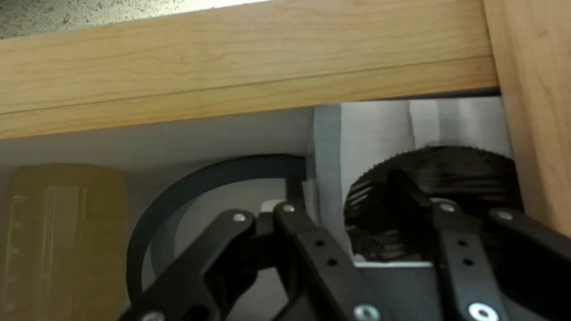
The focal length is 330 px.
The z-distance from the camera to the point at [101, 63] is 0.19 meters.
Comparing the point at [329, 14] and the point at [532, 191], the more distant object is the point at [329, 14].
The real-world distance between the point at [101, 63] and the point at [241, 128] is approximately 0.09 meters.
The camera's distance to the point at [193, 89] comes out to 0.18 meters.
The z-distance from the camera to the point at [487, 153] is 0.15 meters.
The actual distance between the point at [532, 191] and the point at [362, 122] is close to 0.08 meters.
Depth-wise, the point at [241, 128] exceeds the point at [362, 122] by 0.04 meters.
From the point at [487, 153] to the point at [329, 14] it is 0.11 meters.
